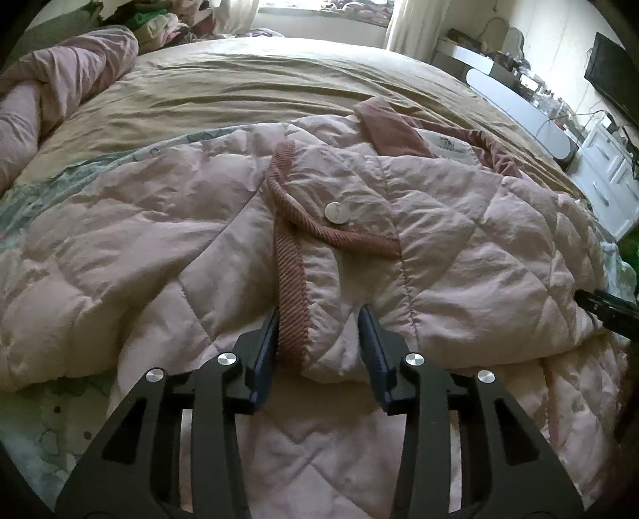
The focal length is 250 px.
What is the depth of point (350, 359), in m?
0.10
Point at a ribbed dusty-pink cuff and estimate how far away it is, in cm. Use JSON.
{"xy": [294, 296], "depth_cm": 10.3}
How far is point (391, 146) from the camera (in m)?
0.20
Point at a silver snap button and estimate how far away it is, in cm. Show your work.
Position in the image: (336, 213)
Endpoints: (324, 213), (349, 213)
Span in the image = 349 - 324 = 25 px
Real span ~ 1.3 cm
Distance = focal length * real span / span in the image = 250 * 1.3 / 25 = 13.0 cm
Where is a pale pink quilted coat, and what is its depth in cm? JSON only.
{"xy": [459, 246], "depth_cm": 12.2}
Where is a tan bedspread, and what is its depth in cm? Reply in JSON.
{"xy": [248, 88], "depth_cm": 33.7}
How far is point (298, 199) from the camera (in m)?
0.13
